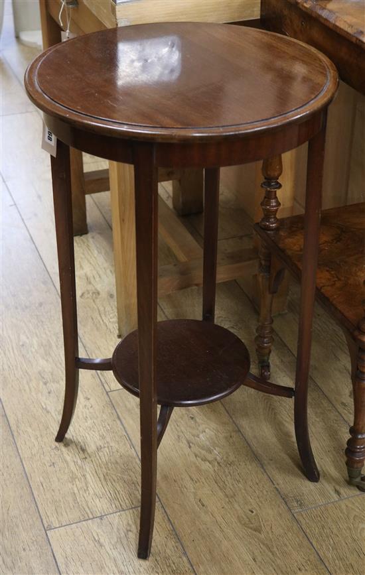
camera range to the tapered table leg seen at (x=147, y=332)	1798 mm
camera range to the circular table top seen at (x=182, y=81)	1771 mm
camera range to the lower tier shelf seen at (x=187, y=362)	2088 mm
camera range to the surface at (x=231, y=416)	2261 mm
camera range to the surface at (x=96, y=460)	2157 mm
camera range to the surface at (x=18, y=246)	2828 mm
